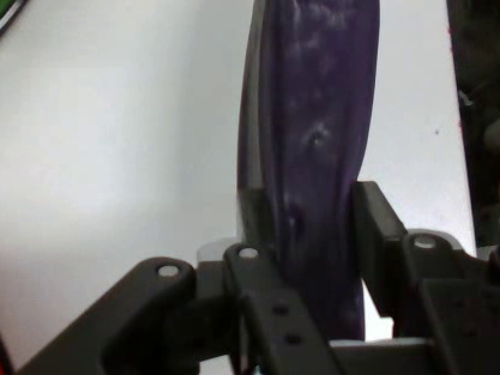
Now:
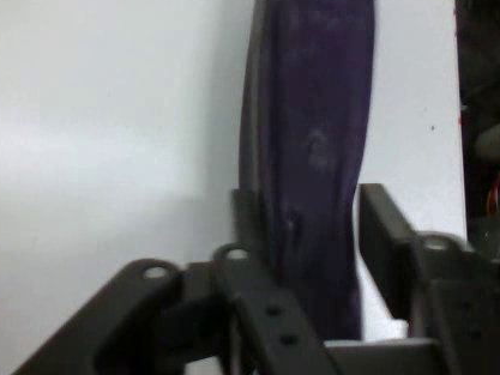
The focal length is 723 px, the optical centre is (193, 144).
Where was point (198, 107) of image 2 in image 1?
[233, 131]
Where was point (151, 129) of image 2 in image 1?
[194, 153]
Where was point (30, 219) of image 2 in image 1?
[99, 237]
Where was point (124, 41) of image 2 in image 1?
[165, 79]
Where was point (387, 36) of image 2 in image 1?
[390, 57]
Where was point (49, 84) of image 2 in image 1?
[106, 121]
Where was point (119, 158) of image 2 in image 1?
[169, 180]
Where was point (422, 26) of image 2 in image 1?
[420, 46]
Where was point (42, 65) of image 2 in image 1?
[98, 105]
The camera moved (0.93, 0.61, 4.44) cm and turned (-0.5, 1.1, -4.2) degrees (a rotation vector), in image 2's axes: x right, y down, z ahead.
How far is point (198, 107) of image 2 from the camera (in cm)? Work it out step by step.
Same point in image 1: (233, 131)
Lens distortion: small
With the camera's turn undone = (233, 131) rotated by (0.5, -1.1, 4.2) degrees = (220, 127)
Parallax in x = 220 - 198 = 22 px
Pixels from centre = 220 - 193 = 27 px
Depth = (focal length * move right - pixels from centre * move ahead) / parallax = (723 * 0.93 - 27 * 4.44) / 22 = (672.39 - 119.88) / 22 = 552.51 / 22 = 25.1 cm
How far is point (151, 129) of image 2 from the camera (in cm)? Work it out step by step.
Same point in image 1: (194, 153)
Lens distortion: small
With the camera's turn undone = (194, 153) rotated by (0.5, -1.1, 4.2) degrees = (180, 146)
Parallax in x = 180 - 151 = 29 px
Pixels from centre = 180 - 193 = -13 px
Depth = (focal length * move right - pixels from centre * move ahead) / parallax = (723 * 0.93 - (-13) * 4.44) / 29 = (672.39 - (-57.72)) / 29 = 730.11 / 29 = 25.2 cm
